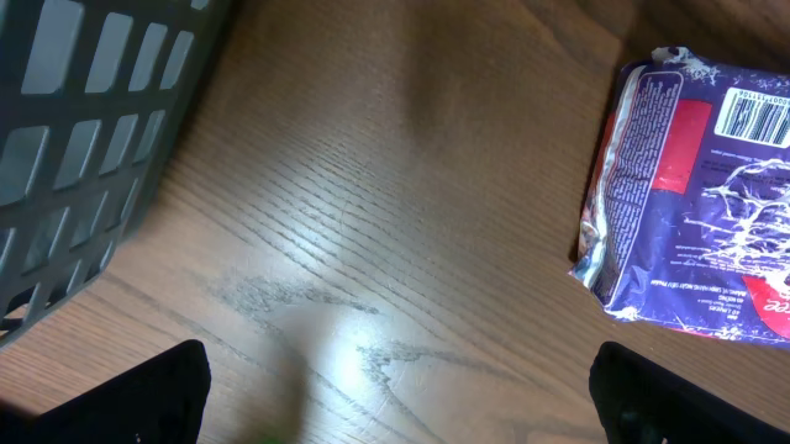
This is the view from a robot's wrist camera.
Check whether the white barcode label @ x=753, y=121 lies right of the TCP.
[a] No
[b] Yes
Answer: [b] Yes
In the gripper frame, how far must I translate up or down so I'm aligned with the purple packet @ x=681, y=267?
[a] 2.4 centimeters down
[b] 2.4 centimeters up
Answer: [a] 2.4 centimeters down
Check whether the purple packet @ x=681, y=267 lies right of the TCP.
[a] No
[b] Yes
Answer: [b] Yes
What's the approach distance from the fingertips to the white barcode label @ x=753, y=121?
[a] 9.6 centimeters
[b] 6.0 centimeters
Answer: [a] 9.6 centimeters
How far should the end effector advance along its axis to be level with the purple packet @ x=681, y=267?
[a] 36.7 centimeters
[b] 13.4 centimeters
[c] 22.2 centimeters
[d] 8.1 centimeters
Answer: [d] 8.1 centimeters
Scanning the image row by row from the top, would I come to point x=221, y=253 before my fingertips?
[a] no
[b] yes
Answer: [b] yes
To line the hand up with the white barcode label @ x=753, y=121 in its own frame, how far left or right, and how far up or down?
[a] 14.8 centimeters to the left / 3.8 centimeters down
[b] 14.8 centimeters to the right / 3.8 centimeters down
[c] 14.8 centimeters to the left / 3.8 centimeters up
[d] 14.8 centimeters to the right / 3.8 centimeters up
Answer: [d] 14.8 centimeters to the right / 3.8 centimeters up
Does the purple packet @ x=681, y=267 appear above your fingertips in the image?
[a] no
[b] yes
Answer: [b] yes
